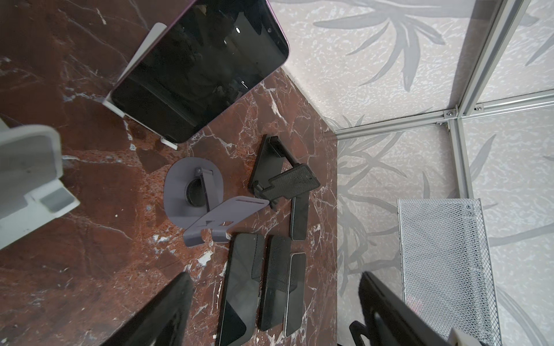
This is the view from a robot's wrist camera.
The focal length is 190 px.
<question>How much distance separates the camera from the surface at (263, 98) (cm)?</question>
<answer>around 37.8 cm</answer>
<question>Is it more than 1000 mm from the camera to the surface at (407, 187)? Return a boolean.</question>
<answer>false</answer>
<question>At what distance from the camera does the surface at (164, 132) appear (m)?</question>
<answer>around 0.194 m</answer>
